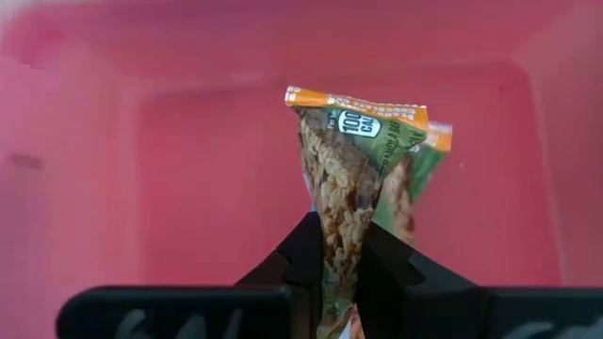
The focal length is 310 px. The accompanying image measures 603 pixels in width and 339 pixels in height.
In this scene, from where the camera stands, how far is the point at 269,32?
0.549 ft

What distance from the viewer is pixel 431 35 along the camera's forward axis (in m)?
0.168

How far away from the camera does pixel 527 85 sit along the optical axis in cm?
16.6

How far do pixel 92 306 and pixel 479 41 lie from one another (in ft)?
0.659

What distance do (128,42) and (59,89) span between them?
4.6 cm

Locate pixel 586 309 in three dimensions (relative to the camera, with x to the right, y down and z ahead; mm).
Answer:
(33, 16, 35)

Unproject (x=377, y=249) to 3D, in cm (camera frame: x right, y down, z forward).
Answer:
(1.8, 1.9, 7.5)

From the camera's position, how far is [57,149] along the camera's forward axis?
16.5 cm

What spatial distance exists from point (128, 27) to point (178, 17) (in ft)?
0.095

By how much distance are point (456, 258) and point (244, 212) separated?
0.114 m

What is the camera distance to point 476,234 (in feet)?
0.525

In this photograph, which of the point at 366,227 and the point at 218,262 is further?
the point at 218,262

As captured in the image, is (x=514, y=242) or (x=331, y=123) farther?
(x=514, y=242)

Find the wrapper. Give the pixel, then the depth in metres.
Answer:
[332, 236], 0.082 metres

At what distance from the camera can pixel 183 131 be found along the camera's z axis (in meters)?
0.165

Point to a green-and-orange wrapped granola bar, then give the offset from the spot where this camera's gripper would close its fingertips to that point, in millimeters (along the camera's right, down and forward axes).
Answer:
[350,160], offset (3, -21, -25)

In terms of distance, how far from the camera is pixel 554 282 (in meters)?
0.157

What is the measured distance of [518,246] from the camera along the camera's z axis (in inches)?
6.28
